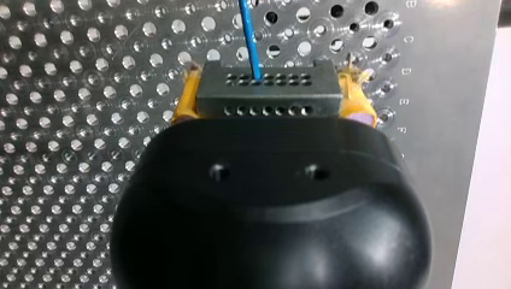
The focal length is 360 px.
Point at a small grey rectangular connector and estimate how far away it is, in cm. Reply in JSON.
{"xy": [297, 92], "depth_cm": 11.7}
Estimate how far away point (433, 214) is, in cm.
27.6
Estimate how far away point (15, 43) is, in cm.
25.6
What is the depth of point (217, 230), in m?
0.069
